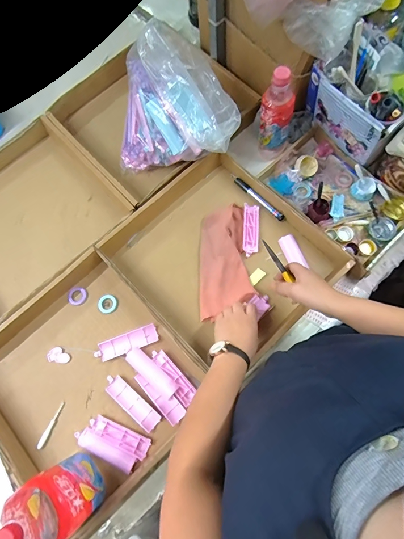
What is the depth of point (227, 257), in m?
0.653
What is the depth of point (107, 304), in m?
0.663
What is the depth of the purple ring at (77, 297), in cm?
67.0
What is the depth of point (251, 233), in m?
0.677
